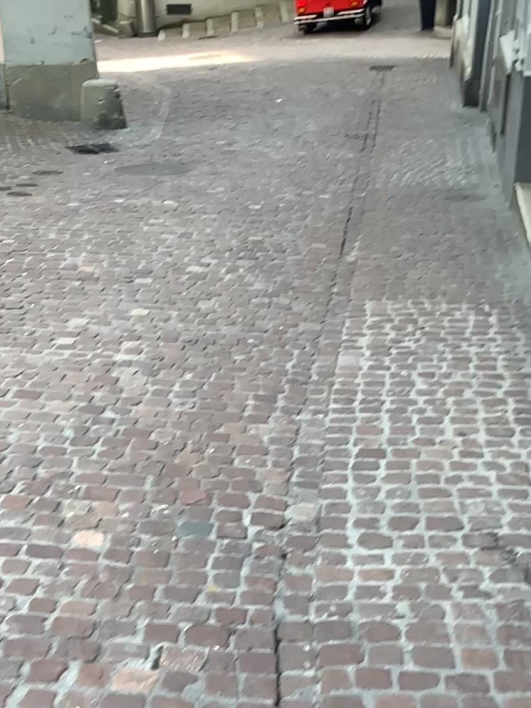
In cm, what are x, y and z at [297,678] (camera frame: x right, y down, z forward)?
(8, 77, 242)

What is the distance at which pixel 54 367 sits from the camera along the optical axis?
14.5ft

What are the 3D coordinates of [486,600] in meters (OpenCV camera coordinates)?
(0.59, 0.66, 2.72)

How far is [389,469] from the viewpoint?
11.6 feet

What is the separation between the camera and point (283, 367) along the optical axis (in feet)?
14.7

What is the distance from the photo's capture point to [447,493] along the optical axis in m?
3.34

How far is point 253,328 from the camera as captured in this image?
4954 millimetres

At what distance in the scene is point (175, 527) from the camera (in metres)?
3.13

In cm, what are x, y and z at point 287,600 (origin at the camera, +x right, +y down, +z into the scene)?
(6, 66, 276)

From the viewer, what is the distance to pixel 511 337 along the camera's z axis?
477cm

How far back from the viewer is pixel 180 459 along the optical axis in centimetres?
360

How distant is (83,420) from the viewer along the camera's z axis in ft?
12.8
